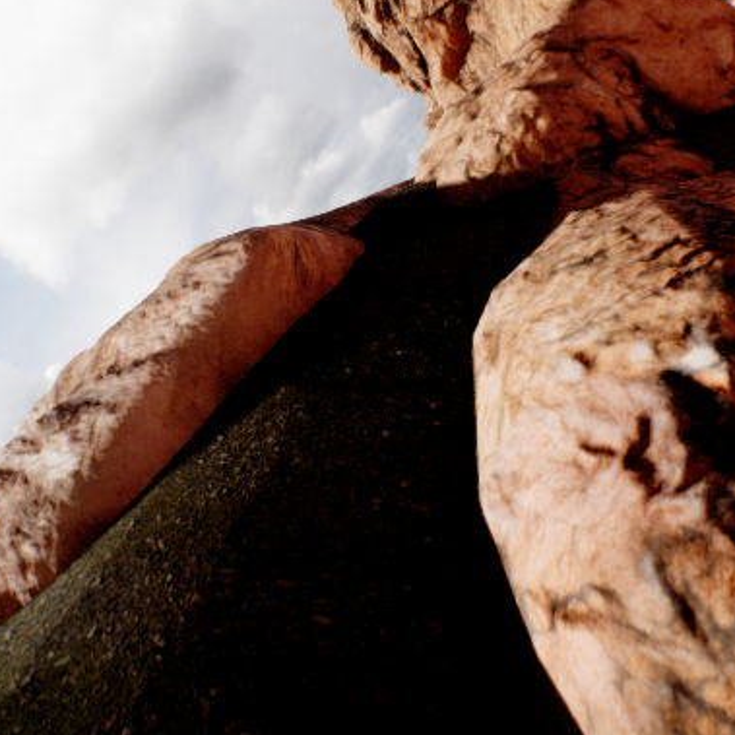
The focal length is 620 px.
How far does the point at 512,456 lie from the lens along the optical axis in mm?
3619

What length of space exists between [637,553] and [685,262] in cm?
156

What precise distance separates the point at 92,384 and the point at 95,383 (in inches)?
3.3

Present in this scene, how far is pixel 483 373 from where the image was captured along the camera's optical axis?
456cm

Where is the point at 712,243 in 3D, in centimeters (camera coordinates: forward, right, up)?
(338, 187, 69)

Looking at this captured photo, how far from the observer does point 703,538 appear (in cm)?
264

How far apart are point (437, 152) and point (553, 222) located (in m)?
3.20

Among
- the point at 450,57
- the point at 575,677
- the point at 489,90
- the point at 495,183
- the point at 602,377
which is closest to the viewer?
the point at 575,677

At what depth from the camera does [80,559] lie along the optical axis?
5.15m

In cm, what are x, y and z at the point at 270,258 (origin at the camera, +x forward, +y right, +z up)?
(676, -109, 124)

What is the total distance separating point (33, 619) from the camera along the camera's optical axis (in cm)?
481

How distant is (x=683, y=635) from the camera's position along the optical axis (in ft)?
8.65

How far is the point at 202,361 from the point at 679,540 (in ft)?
15.0

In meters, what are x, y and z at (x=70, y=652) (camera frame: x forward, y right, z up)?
(4.21, -1.94, -1.82)

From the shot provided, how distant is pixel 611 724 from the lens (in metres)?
2.79

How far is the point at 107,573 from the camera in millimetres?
4697

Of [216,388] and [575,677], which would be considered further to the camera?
[216,388]

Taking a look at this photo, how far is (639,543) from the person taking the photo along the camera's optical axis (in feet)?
9.12

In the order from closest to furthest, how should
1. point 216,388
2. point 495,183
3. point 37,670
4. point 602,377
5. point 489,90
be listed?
1. point 602,377
2. point 37,670
3. point 216,388
4. point 495,183
5. point 489,90

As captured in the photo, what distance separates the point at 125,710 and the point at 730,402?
138 inches

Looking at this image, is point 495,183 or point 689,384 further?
point 495,183

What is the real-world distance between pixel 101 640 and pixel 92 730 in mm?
603

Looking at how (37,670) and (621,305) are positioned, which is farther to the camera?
(37,670)
